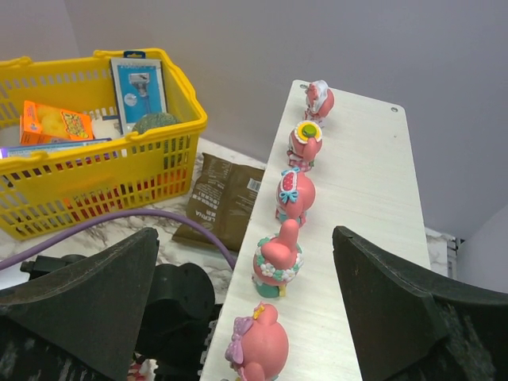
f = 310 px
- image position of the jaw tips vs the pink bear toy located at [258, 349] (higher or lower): higher
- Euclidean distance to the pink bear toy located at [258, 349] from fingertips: 0.097 m
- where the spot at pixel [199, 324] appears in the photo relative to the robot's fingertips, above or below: below
